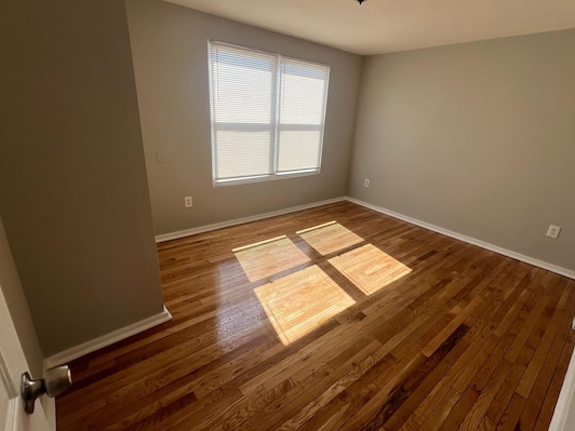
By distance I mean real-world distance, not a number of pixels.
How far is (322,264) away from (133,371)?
1642 millimetres

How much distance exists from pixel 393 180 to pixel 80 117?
3.55 m

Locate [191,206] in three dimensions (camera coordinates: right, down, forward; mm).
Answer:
(-1063, -100, 2985)

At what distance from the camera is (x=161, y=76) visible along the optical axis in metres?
2.39

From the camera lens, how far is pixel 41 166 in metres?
1.21

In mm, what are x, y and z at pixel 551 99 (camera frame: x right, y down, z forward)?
(2407, -1055, 2390)

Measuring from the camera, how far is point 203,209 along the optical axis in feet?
10.1

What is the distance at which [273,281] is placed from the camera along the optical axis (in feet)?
7.43

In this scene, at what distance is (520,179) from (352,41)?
235 cm

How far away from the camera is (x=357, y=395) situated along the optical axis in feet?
4.54

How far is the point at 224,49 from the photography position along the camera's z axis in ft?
8.68

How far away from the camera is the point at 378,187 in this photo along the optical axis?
157 inches

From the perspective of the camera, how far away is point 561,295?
7.38 feet

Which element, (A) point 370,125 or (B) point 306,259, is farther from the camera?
(A) point 370,125

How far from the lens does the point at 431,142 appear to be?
328cm

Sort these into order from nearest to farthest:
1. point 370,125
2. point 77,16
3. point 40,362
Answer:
point 77,16
point 40,362
point 370,125

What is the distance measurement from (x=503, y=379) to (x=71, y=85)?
2.65m

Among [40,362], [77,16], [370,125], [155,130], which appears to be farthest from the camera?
[370,125]

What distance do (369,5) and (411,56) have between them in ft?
5.06

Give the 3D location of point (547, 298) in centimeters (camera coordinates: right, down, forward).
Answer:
(215, 68, 220)

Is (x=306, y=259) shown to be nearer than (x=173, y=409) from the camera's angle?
No

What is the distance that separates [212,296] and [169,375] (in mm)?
646

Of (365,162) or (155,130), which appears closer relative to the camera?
(155,130)
